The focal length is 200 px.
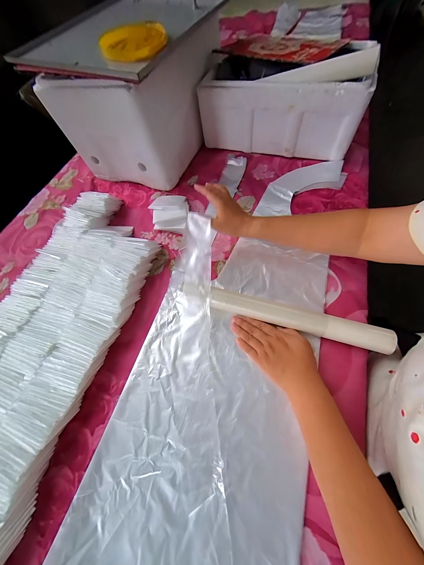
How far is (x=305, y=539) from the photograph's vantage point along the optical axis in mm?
254

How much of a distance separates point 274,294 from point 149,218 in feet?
1.211

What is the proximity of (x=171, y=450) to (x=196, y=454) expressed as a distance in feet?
0.130

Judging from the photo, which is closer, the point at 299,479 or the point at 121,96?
the point at 299,479

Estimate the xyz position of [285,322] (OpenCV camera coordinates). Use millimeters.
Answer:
(128, 70, 350)

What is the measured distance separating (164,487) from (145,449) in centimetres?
5.4

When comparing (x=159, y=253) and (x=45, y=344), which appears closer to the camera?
(x=45, y=344)

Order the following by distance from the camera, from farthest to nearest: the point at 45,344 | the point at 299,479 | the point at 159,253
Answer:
the point at 159,253 → the point at 45,344 → the point at 299,479

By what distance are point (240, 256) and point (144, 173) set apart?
1.114 ft

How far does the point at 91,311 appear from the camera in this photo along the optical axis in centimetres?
38.5

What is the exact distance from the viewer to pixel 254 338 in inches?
13.90

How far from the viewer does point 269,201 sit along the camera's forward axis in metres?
0.500

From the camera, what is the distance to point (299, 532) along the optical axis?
0.257 meters

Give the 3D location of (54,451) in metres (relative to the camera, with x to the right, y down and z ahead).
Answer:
(-0.258, 0.277, 0.330)

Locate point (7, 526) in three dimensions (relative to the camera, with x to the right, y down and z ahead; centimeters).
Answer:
(-27.2, 32.5, 26.8)

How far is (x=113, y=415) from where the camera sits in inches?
13.25

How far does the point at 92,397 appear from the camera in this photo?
1.170 feet

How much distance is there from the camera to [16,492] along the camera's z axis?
278mm

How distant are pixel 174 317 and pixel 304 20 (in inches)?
61.33

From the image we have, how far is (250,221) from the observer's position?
0.386 metres

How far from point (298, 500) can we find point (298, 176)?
2.121 ft

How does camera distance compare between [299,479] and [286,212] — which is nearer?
[299,479]

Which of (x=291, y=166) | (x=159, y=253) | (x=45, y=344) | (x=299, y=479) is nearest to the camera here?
(x=299, y=479)
